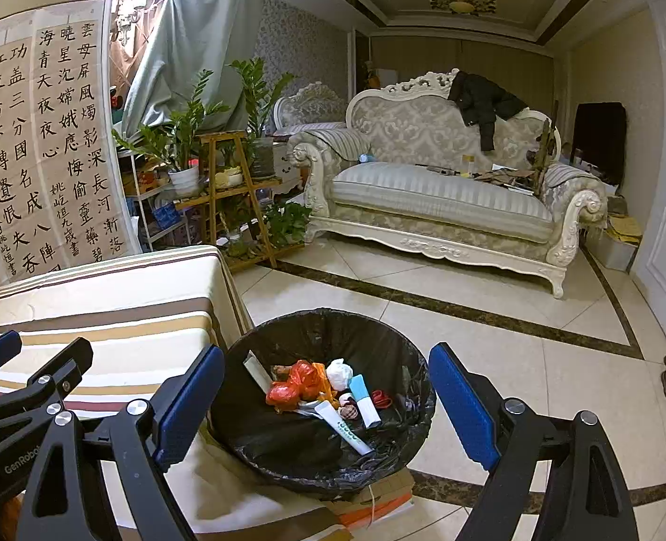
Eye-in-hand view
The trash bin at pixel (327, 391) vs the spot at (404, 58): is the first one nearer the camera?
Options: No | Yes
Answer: Yes
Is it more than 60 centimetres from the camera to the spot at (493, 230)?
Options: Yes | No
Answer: Yes
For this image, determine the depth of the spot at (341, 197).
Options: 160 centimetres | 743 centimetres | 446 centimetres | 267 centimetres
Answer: 160 centimetres
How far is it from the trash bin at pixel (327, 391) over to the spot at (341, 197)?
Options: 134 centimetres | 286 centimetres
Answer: 134 centimetres
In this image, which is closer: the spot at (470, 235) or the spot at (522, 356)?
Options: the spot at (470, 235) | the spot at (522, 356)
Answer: the spot at (522, 356)
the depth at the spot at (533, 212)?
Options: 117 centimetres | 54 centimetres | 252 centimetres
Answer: 117 centimetres
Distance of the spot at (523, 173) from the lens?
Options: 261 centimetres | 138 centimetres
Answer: 138 centimetres
